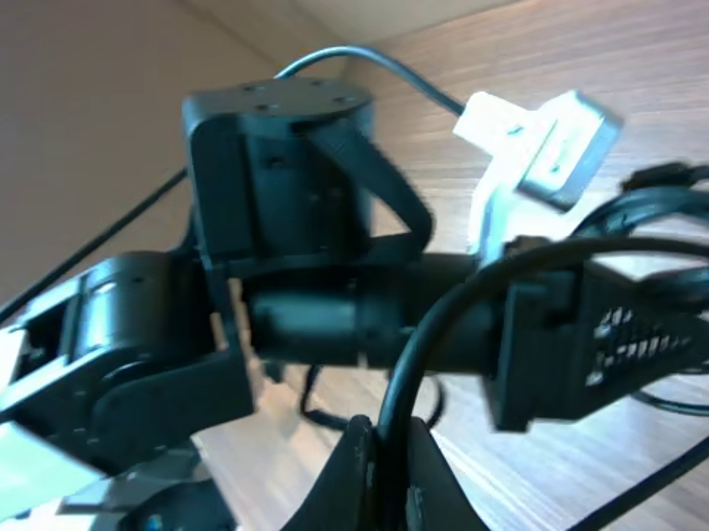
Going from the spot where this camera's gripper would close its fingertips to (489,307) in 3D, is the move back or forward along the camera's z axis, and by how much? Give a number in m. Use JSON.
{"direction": "forward", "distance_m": 0.089}

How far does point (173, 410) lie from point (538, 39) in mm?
556

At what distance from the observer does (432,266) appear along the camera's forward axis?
20.1 centimetres

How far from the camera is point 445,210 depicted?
56.6 cm

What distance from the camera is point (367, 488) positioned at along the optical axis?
67 millimetres

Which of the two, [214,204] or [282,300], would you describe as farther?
[282,300]

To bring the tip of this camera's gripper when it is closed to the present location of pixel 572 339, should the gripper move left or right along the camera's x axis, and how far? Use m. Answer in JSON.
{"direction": "right", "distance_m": 0.076}

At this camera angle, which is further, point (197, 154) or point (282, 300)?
point (282, 300)

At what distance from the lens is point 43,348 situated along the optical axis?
192mm

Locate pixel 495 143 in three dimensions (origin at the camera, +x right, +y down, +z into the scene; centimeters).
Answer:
(5.9, -5.1, 19.7)

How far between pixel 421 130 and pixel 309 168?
52.8 centimetres

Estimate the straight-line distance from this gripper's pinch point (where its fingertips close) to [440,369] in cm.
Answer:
11.1

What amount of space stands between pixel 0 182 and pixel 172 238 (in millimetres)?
238

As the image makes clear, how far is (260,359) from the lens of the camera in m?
0.211

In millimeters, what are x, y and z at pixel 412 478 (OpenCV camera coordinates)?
(8, 30, 67)

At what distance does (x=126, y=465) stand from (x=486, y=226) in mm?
170

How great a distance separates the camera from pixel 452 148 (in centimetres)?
59.4

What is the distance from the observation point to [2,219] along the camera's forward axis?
0.713 meters

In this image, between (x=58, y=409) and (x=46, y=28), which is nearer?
(x=58, y=409)

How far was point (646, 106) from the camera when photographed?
0.405 m

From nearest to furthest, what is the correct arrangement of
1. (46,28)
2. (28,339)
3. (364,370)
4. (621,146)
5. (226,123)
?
(226,123) < (28,339) < (621,146) < (364,370) < (46,28)

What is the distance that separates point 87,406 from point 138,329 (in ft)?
0.106

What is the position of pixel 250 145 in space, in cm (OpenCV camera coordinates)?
(-3.5, -4.1, 16.5)

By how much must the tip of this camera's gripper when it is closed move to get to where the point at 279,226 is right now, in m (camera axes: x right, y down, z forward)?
(-0.034, -0.049, 0.083)

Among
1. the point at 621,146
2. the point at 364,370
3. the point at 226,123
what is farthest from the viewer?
the point at 364,370

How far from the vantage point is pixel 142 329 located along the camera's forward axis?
0.175 metres

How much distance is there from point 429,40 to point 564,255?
0.702m
